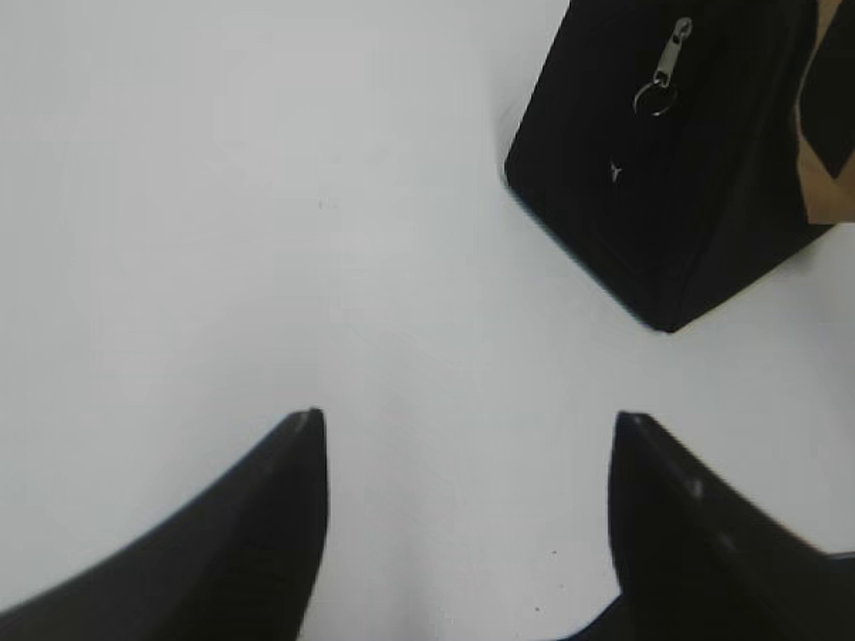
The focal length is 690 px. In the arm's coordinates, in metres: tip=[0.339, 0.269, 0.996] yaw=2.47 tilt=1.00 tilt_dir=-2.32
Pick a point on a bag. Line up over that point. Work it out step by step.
Bag: at (682, 159)
Where the gripper would land: below the image
Offset right in the image: about 0.118 m
Offset up in the image: about 0.205 m
Image right, in the arm's axes = (cos(yaw), sin(yaw)) = (cos(2.47), sin(2.47)) = (-0.783, 0.622)
Image up, in the arm's axes = (-sin(yaw), cos(yaw)) = (-0.622, -0.783)
Move = offset right * image right + offset up * image up = 0.118 * (-0.783, 0.622) + 0.205 * (-0.622, -0.783) = (-0.220, -0.087) m
Goal = tip + move = (0.339, 0.269) + (-0.220, -0.087) = (0.119, 0.182) m
Length of the move = sqrt((-0.220)^2 + (-0.087)^2) = 0.237 m
Lined up to begin with (within 0.02 m)? 0.237 >= 0.02, so no
